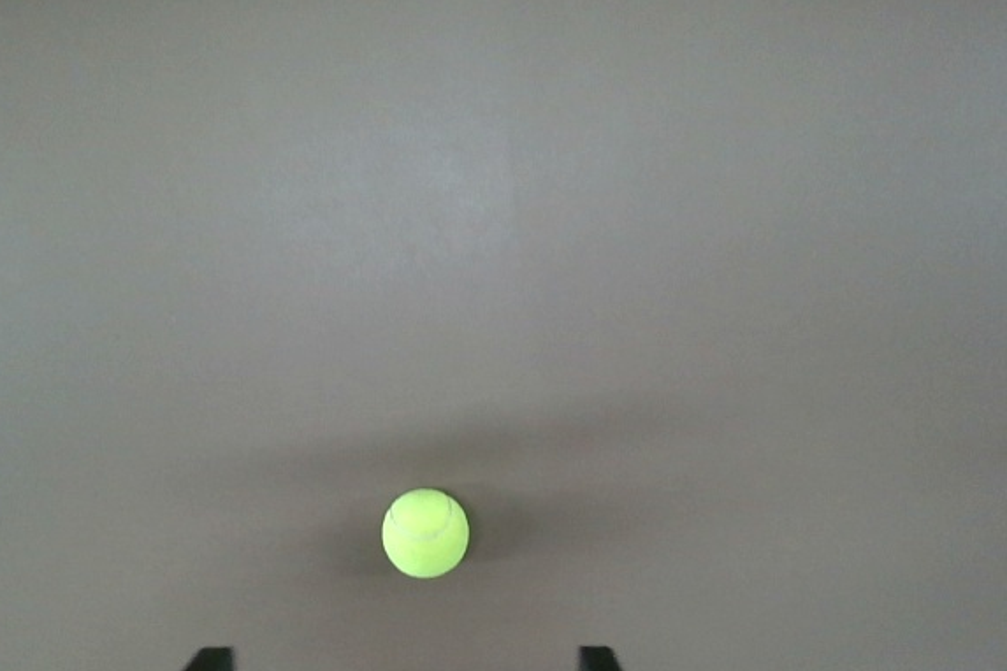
- grip width for the yellow-green tennis ball: 63 millimeters
- camera depth of the yellow-green tennis ball: 492 millimeters
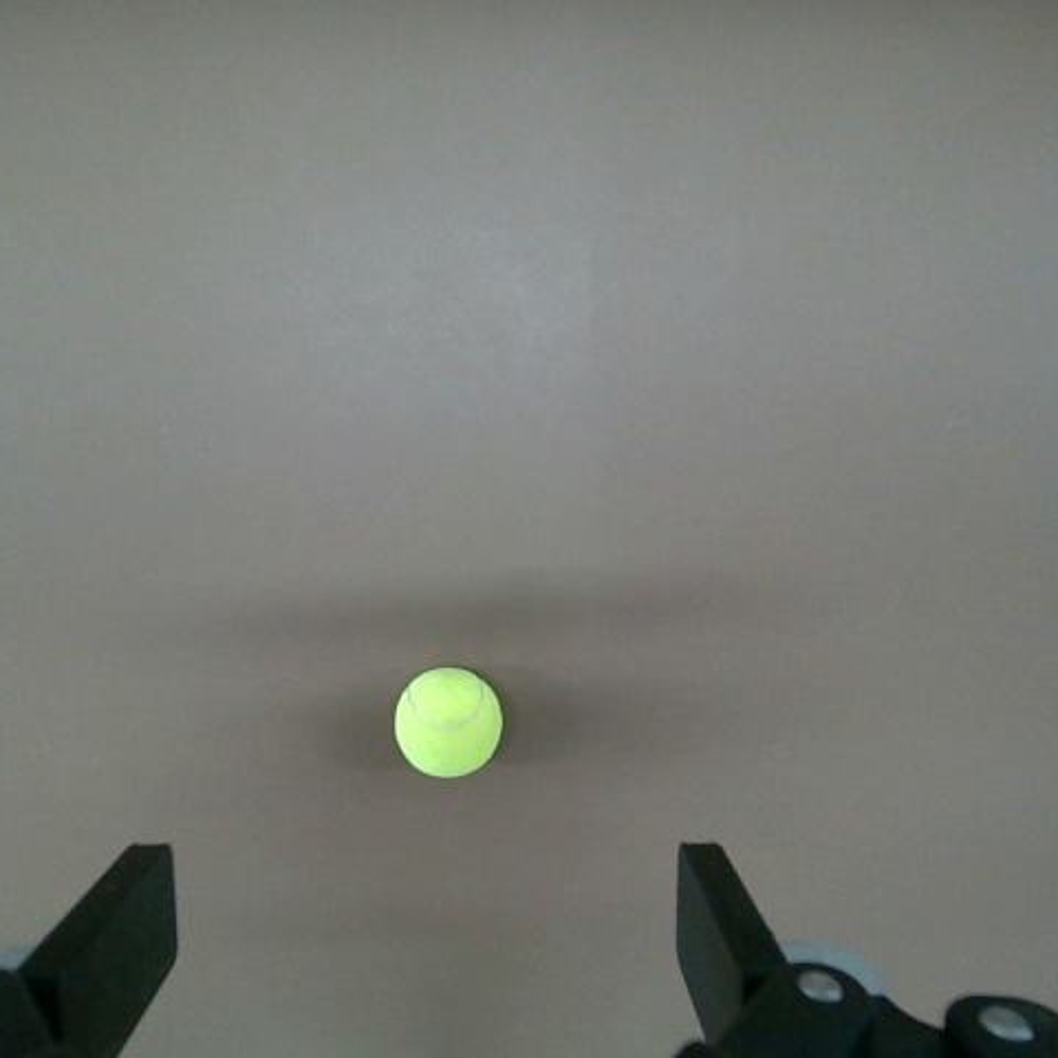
- camera depth of the yellow-green tennis ball: 495 millimeters
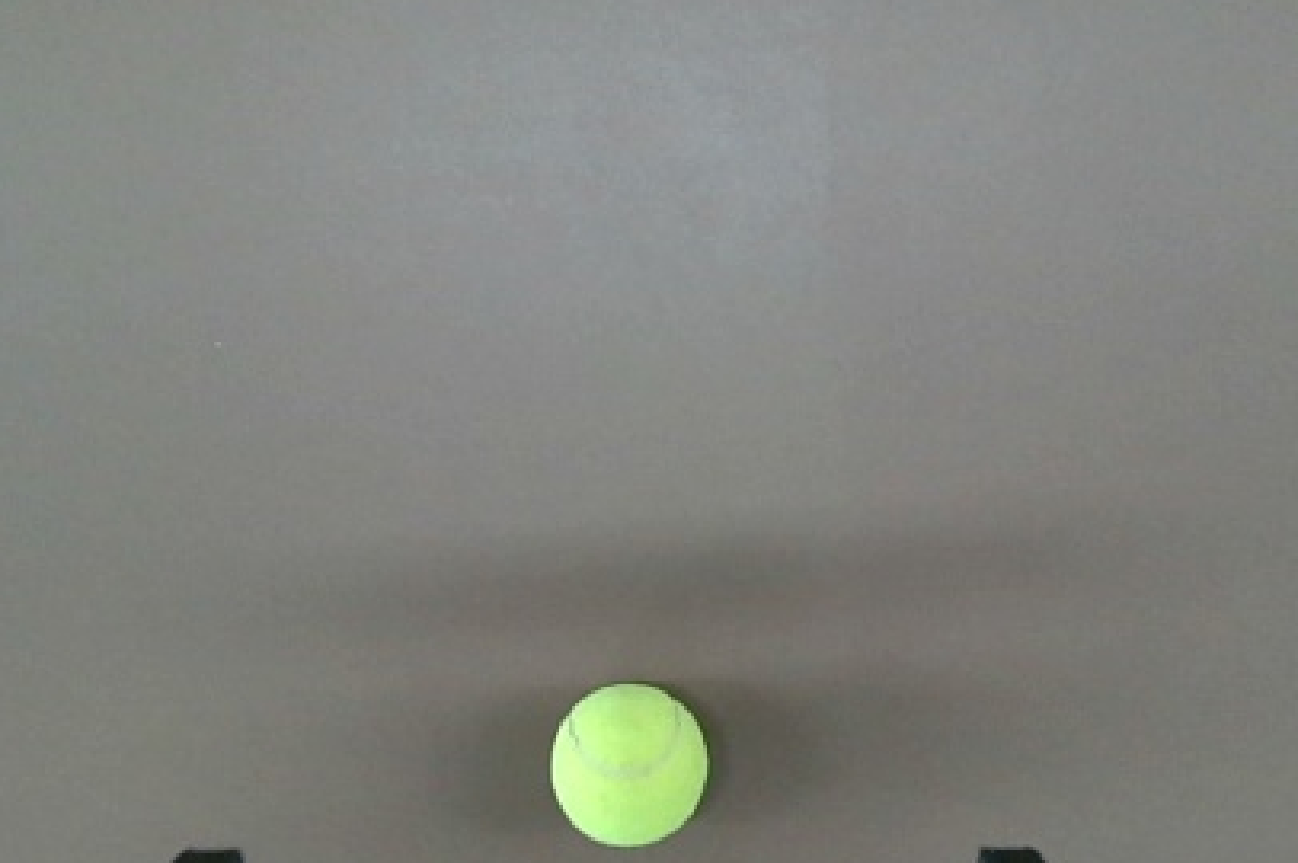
- camera depth of the yellow-green tennis ball: 497 millimeters
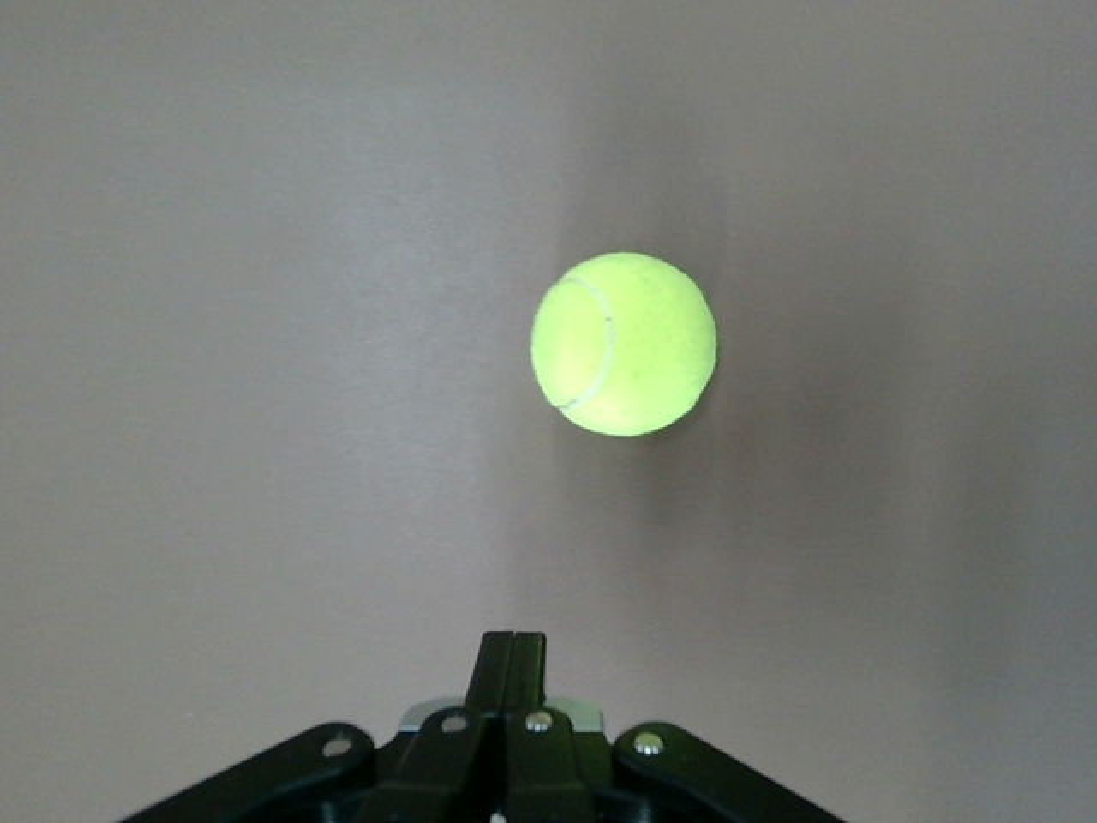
- camera depth of the tennis ball: 205 millimeters
